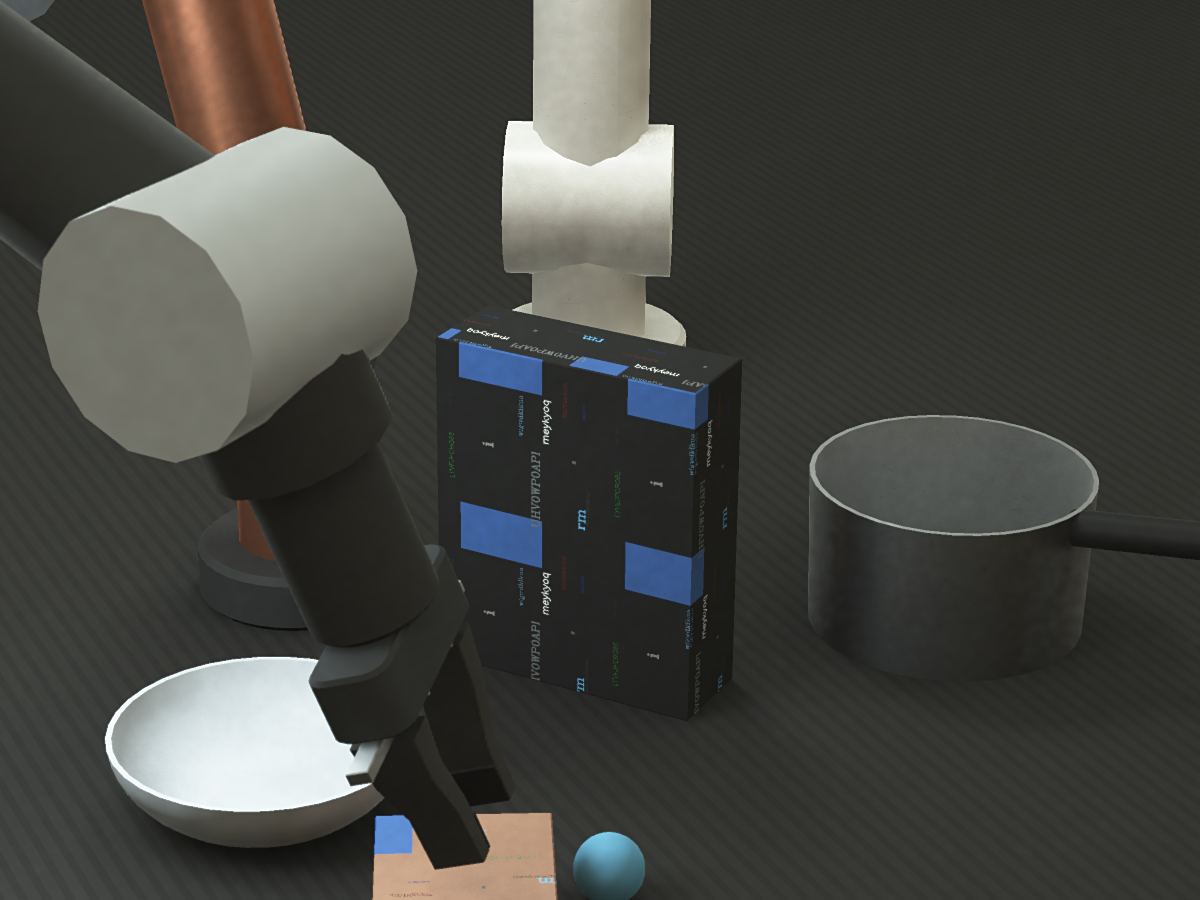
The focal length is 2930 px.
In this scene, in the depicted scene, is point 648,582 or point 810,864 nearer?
point 810,864

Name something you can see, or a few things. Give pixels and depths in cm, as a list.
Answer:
- pot (961, 578): 166.5 cm
- bowl (237, 755): 159.8 cm

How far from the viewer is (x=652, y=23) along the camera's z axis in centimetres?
293.1

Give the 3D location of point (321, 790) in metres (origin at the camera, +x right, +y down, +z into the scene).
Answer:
(-0.149, 0.182, 1.569)

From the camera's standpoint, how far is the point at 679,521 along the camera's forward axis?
1.601m

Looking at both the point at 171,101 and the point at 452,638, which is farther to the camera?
the point at 171,101

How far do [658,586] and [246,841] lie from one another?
28.0 cm

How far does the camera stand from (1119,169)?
2532mm

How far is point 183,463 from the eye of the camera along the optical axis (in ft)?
6.429

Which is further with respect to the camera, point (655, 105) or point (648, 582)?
point (655, 105)

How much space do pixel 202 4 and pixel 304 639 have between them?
15.05 inches

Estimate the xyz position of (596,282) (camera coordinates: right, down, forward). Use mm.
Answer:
(-2, -116, 2035)

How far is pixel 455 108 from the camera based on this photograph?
2.672 meters

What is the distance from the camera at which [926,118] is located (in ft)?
8.720

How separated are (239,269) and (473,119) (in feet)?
5.319

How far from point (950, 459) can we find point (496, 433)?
32.7cm

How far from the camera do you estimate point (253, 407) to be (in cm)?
105.2

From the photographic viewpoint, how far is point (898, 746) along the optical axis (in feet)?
5.333
